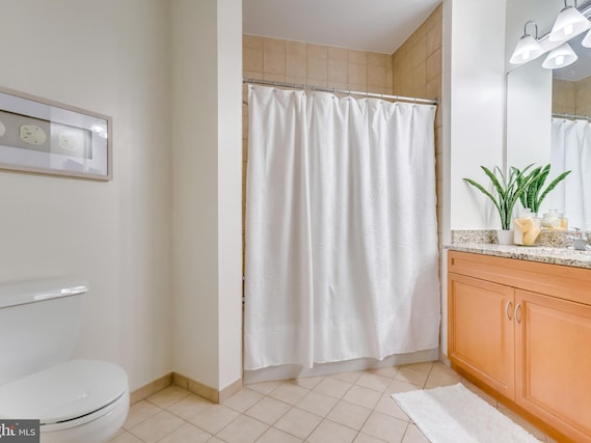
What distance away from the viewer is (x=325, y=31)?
8.47 ft

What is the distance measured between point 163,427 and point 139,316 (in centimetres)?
58

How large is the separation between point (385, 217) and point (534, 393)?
117cm

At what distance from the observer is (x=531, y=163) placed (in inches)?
81.0

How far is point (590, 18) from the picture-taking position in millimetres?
1696

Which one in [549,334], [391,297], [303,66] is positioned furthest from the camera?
[303,66]

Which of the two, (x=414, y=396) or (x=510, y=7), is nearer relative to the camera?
(x=414, y=396)

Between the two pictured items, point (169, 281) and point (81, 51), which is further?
point (169, 281)

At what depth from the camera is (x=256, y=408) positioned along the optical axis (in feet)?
5.37

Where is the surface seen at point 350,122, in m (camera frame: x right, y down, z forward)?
(0.37, -0.65, 2.00)

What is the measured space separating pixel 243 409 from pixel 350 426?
1.86 feet

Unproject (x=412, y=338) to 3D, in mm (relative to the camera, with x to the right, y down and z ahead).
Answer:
(827, 826, 2116)

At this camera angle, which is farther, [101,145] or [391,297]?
[391,297]

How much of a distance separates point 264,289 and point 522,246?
1.63m

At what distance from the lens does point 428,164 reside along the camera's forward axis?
2128mm

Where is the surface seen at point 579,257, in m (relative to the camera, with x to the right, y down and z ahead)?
(1.25, 0.16, 1.31)

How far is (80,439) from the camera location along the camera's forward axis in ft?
3.14

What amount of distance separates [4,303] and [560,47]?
314cm

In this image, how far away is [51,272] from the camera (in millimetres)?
1390

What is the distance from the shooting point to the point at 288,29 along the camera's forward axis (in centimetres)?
256

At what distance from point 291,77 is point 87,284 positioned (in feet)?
7.42

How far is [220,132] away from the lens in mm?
1678

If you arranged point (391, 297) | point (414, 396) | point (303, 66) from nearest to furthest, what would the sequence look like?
point (414, 396), point (391, 297), point (303, 66)
